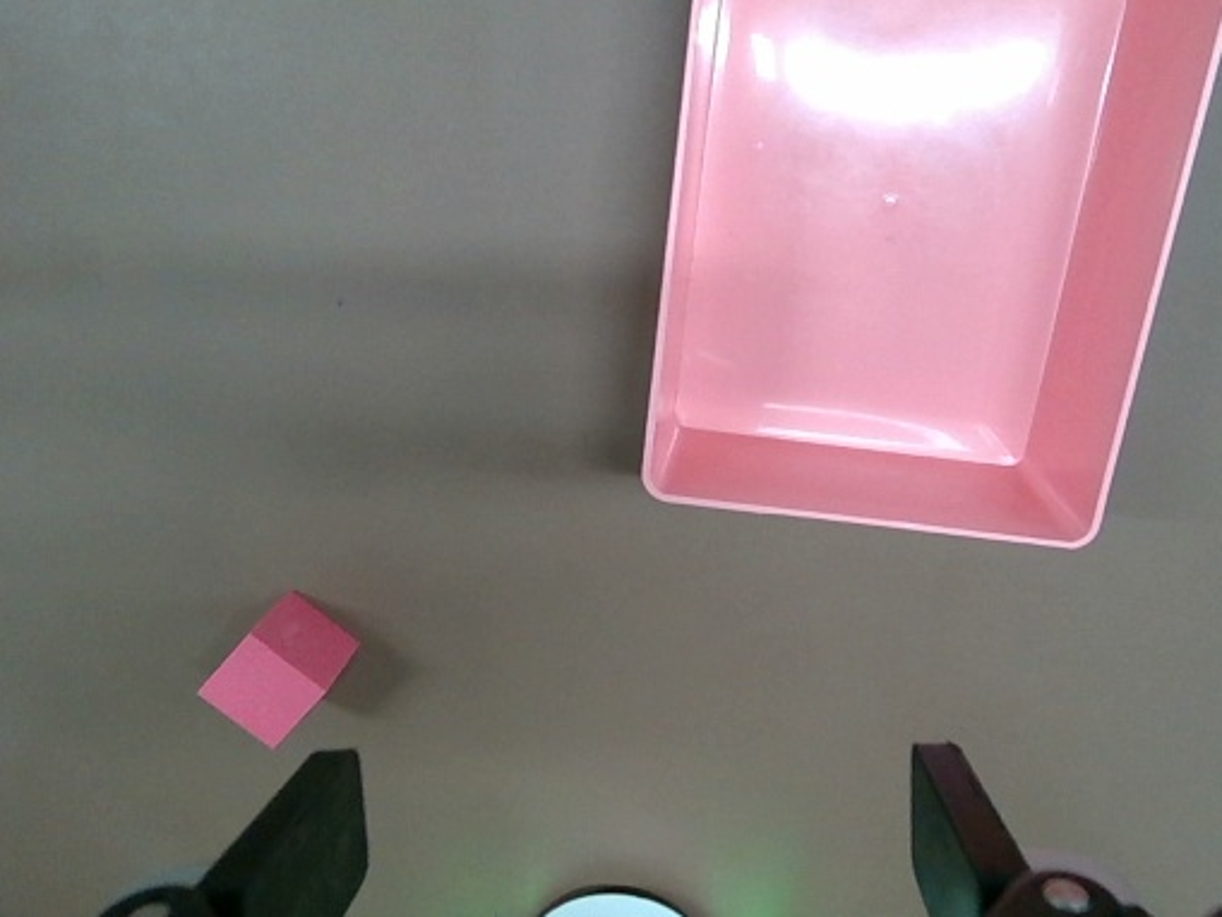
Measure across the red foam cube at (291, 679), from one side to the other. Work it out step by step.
True span ~ 6.0 cm
Opposite edges: (246, 639), (318, 703)
Span in the image = sqrt((318 - 246)**2 + (703 - 639)**2) = 96 px
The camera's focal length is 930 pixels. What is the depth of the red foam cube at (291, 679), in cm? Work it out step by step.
Distance = focal length * true span / span in the image = 930 * 6.0 / 96 = 58.1 cm
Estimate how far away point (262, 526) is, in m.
0.608
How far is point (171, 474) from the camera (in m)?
0.599
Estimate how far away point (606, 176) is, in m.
0.536
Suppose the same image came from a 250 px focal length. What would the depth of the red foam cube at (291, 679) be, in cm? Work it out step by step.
Distance = focal length * true span / span in the image = 250 * 6.0 / 96 = 15.6 cm
